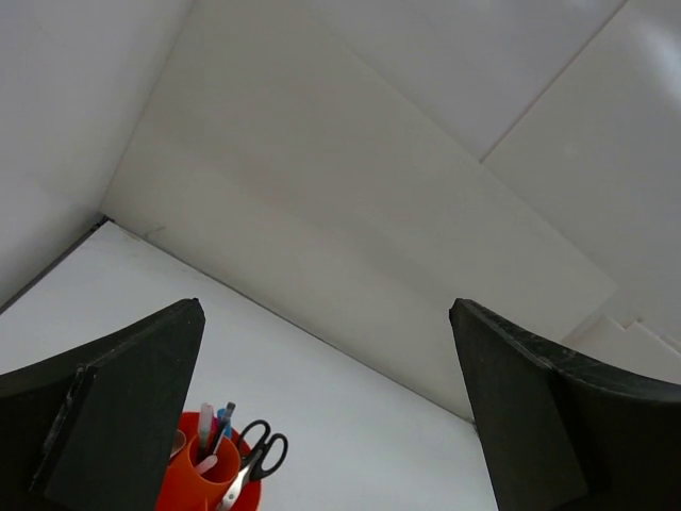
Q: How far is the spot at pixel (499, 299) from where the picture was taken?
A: 1055mm
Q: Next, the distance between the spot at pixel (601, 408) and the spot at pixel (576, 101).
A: 972mm
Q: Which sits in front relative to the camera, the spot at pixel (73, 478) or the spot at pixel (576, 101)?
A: the spot at pixel (73, 478)
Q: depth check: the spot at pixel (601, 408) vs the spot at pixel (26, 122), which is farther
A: the spot at pixel (26, 122)
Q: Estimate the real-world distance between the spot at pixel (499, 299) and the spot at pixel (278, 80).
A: 732mm
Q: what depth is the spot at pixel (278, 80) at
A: 781mm
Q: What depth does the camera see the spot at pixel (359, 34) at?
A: 762mm
